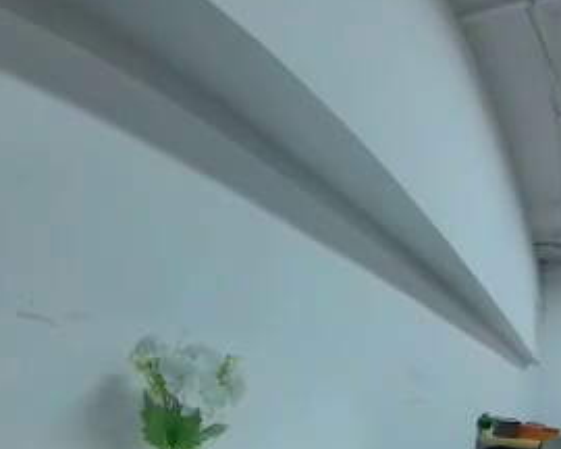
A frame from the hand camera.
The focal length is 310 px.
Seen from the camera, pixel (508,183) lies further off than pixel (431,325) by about 100.8 centimeters.
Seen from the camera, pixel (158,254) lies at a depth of 50.3 centimeters.
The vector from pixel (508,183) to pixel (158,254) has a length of 248.8 centimeters.
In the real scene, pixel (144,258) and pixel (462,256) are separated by 96.2 centimeters, point to point.
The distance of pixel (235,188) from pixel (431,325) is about 90.0 centimeters.
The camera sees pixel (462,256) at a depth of 97.7 centimeters.
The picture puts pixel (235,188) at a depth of 63.1 centimeters.
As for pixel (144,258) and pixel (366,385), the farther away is pixel (366,385).
